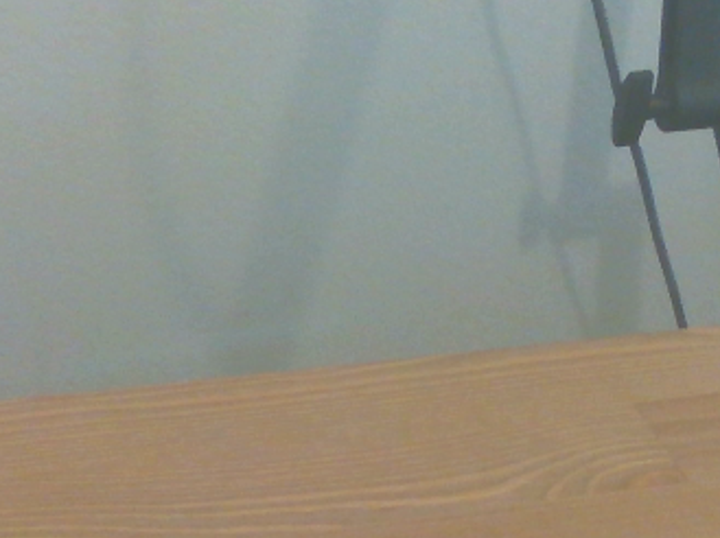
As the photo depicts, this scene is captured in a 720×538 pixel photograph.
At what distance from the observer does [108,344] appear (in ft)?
2.607

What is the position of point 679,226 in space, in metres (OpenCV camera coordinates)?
(0.203, -0.027, 0.853)

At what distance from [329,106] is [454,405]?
32.4 centimetres

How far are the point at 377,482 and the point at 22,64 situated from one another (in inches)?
14.60

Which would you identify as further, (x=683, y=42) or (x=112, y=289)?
(x=112, y=289)

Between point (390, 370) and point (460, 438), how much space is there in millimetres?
45

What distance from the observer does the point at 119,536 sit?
1.321 feet

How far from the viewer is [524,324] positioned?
866mm

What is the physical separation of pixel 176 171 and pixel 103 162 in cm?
4.0

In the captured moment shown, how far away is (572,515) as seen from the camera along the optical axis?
425mm

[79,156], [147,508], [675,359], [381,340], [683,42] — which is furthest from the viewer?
[381,340]

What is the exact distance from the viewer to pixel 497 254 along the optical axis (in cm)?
83.4

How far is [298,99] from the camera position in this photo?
2.461 feet

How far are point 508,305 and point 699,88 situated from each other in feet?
0.854

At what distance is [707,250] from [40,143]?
1.399ft

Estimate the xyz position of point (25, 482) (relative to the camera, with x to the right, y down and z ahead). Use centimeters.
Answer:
(-10.8, 6.9, 42.2)

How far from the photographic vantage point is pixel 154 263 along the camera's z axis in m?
0.776

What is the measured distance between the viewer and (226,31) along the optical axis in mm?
723

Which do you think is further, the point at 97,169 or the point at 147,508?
the point at 97,169

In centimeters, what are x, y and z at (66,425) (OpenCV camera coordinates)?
(-10.0, 5.3, 44.8)

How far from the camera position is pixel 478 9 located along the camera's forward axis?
0.753 meters

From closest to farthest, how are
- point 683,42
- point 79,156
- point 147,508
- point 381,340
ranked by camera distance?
point 147,508
point 683,42
point 79,156
point 381,340

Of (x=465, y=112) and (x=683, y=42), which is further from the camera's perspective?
(x=465, y=112)
